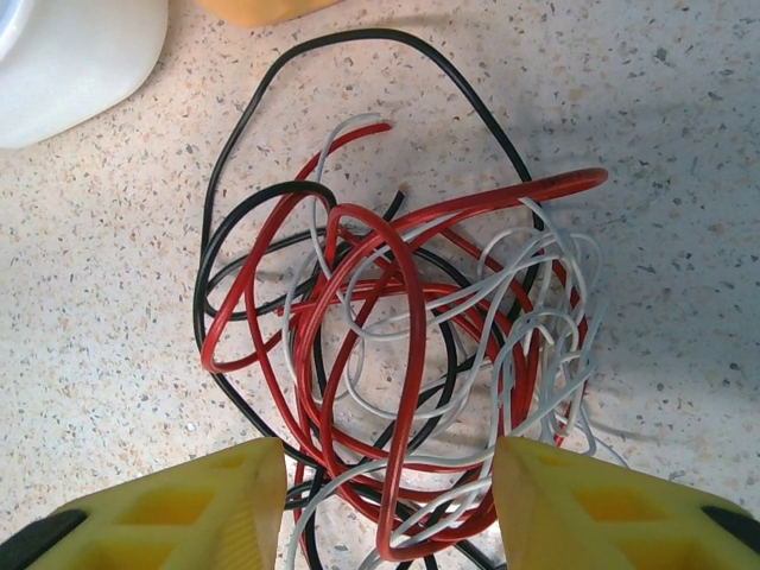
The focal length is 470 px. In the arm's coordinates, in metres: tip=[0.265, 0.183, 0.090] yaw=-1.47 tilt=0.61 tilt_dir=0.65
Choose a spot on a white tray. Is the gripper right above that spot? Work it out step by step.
White tray: pixel (71, 61)
Going straight down, the gripper lands at: (456, 402)
Gap right in the picture ≈ -0.141 m
Gap up in the picture ≈ 0.129 m
Picture right, in the arm's axes = (cos(yaw), sin(yaw)) = (cos(-1.47), sin(-1.47)) = (0.101, -0.995)
Picture up, in the arm's axes = (-sin(yaw), cos(yaw)) = (0.995, 0.101)
Move = gap right × picture right + gap up × picture up = -0.141 × (0.101, -0.995) + 0.129 × (0.995, 0.101) = (0.114, 0.153) m
New position = tip + move = (0.265, 0.183) + (0.114, 0.153) = (0.379, 0.336) m
Length of the move = √(0.114² + 0.153²) = 0.191 m
Lined up (within 0.02 m)? 0.191 ≥ 0.02, so no
